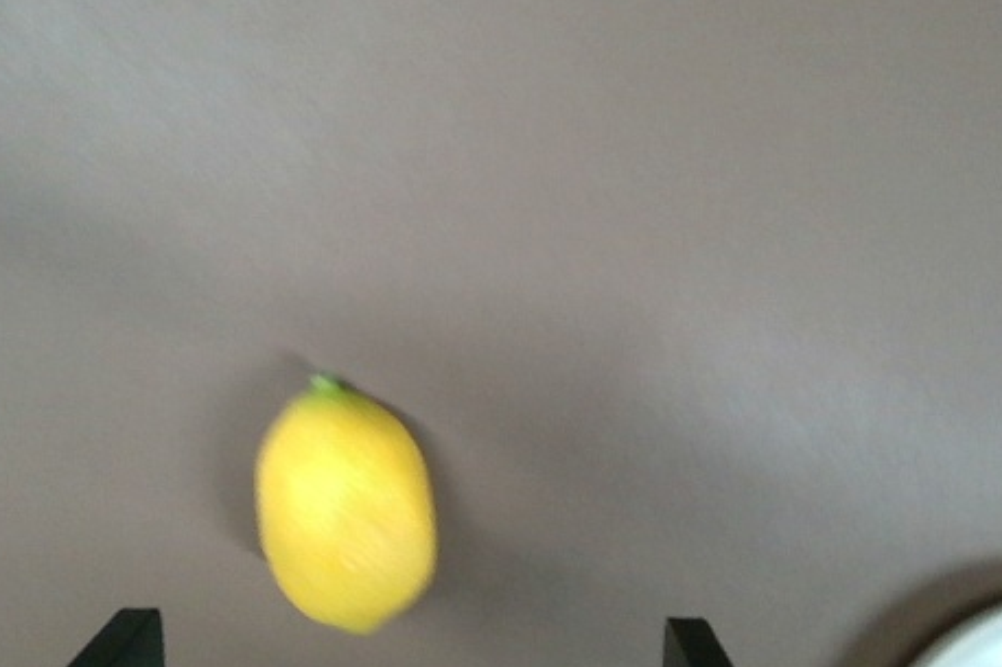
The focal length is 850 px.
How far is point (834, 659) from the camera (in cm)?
38.1
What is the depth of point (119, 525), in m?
0.34
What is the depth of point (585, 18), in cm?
33.1
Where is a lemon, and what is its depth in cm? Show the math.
Location: (344, 506)
Opposite edges: (338, 382), (353, 633)
Span in pixels = sqrt((353 - 338)^2 + (633 - 382)^2) = 251 px
Actual span ≈ 9.0 cm
Distance = focal length * actual span / span in pixels = 850 * 9.0 / 251 = 30.5 cm
